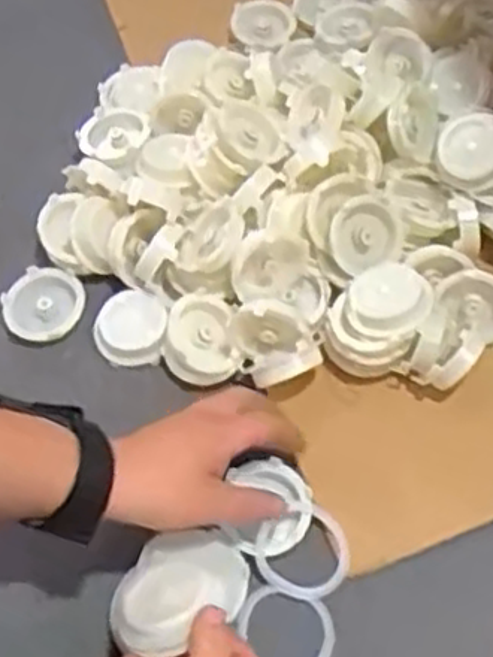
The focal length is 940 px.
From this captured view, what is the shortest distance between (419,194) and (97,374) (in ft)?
0.885

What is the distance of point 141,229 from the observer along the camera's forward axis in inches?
27.27

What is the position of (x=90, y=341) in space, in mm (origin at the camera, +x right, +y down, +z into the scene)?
(-112, 8, 682)

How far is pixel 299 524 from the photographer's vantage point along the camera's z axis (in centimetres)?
61.3

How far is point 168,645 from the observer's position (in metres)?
0.504

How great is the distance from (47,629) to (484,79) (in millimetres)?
488

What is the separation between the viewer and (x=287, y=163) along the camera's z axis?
679 mm

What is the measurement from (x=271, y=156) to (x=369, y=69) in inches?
4.29

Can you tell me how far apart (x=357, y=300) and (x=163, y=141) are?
21.2 centimetres

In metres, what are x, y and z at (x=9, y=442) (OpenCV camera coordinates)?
(-0.120, 0.057, 0.489)

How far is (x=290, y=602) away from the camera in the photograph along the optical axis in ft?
1.965

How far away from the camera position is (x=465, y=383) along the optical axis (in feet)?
2.156

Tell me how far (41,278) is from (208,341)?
0.447 feet

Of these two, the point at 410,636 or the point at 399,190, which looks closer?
the point at 410,636

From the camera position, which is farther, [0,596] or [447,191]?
[447,191]

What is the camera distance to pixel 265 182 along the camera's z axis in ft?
2.253

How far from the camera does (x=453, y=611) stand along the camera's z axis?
1.970 ft

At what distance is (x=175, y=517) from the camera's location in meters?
0.533

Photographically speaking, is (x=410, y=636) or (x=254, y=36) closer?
(x=410, y=636)

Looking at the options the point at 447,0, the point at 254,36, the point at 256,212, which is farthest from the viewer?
the point at 254,36

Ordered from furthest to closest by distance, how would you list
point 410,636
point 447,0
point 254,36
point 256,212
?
point 254,36, point 447,0, point 256,212, point 410,636

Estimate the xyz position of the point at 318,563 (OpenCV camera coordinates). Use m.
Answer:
(0.045, 0.144, 0.605)

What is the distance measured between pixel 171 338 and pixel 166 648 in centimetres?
21.3
